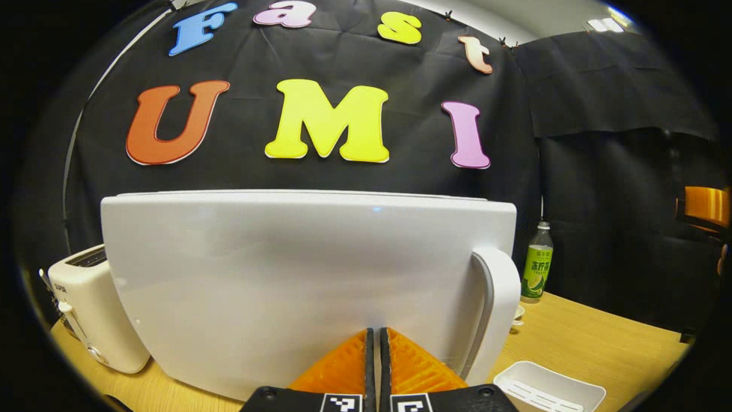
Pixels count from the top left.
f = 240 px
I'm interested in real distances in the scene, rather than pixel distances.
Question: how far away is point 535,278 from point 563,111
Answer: About 89.5 centimetres apart.

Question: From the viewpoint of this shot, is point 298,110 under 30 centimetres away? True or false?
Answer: false

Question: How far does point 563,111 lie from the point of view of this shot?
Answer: Depth: 71.1 centimetres.

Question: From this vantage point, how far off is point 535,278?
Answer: 40.5 centimetres or so.

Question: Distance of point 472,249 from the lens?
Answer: Around 15.8 centimetres.

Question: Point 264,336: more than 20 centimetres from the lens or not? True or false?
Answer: false

